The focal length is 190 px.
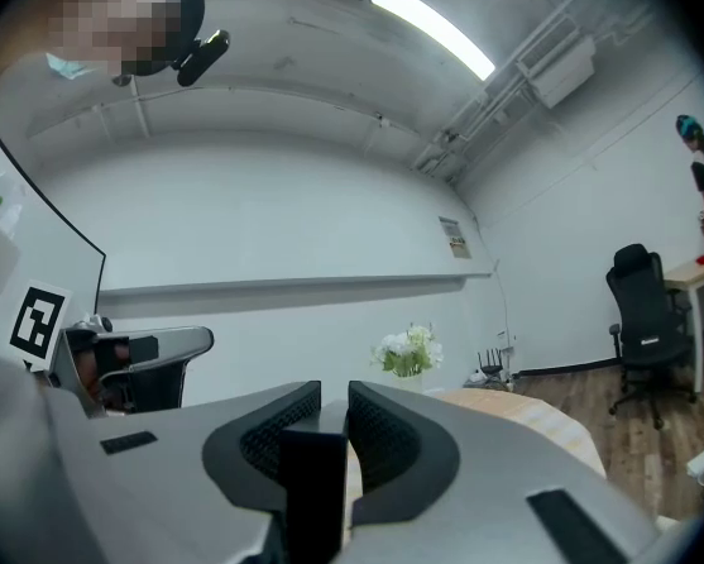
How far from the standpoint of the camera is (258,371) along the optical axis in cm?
99.8

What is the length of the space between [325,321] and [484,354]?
5.999ft

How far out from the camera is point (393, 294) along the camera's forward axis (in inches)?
62.98

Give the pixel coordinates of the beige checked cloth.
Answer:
(531, 417)

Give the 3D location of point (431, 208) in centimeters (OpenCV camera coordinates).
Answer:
(94.6, -87.8, 211.7)

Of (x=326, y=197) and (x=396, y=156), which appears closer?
(x=326, y=197)

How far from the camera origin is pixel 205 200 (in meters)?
1.072

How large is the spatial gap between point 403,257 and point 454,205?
153.1 cm

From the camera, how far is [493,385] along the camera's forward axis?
1.416 m

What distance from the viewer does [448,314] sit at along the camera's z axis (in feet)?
5.923

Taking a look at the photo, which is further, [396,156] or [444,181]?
[444,181]

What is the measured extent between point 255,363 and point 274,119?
6.939 ft

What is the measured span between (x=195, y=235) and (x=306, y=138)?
1.514 metres

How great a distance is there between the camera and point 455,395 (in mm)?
615

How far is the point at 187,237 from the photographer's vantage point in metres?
0.949

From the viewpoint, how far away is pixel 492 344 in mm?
1889

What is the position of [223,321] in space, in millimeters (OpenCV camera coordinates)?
(-789, 240, 1007)

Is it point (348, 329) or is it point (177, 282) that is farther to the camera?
point (348, 329)
